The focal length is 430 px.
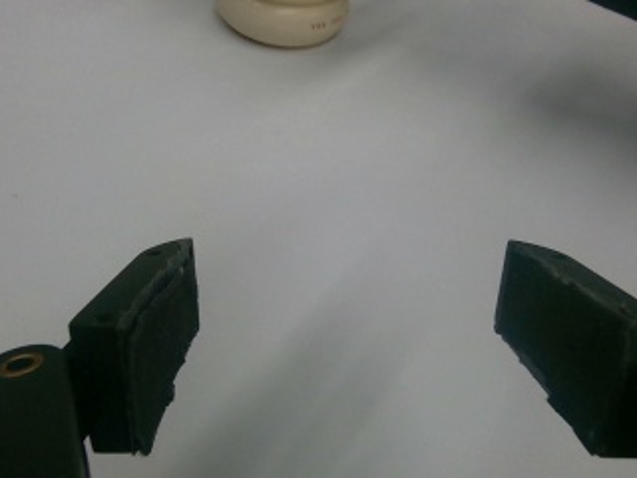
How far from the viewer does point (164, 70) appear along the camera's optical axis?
282mm

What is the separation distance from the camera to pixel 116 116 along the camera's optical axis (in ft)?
0.828

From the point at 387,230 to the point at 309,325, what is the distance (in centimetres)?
7.3

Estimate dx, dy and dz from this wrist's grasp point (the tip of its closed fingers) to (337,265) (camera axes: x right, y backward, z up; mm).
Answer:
(2, -105, -6)

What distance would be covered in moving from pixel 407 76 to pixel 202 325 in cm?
23.8

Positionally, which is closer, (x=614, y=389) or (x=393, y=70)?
(x=614, y=389)

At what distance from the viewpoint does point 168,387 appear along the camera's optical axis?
81 mm

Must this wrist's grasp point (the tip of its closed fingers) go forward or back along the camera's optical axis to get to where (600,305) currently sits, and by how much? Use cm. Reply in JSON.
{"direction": "back", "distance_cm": 4.1}

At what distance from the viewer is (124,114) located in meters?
0.254

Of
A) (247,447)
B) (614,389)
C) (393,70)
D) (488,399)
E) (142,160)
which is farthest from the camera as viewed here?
(393,70)

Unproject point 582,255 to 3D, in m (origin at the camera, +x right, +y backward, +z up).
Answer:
(0.152, -0.251, -0.010)

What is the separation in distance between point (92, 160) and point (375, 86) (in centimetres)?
19.3

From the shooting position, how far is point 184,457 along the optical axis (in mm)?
159

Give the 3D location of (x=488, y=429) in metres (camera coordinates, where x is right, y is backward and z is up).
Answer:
(0.073, -0.185, -0.081)

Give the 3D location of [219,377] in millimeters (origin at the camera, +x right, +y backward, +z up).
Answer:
(-41, -178, -57)

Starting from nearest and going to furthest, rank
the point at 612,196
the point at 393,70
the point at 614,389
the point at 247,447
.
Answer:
the point at 614,389
the point at 247,447
the point at 612,196
the point at 393,70

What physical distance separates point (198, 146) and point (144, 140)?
3.0cm

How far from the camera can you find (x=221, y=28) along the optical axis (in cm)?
32.0

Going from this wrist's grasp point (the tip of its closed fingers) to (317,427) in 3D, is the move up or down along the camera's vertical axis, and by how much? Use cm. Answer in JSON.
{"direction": "down", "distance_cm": 6.8}

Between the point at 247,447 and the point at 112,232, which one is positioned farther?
the point at 112,232

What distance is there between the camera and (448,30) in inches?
14.64

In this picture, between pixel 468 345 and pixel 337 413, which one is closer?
pixel 337 413

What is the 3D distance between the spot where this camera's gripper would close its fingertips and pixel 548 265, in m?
0.047

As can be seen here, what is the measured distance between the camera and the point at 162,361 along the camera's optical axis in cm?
7.9

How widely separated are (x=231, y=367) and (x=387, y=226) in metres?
0.112

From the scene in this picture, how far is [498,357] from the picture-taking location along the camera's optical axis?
20.5 centimetres
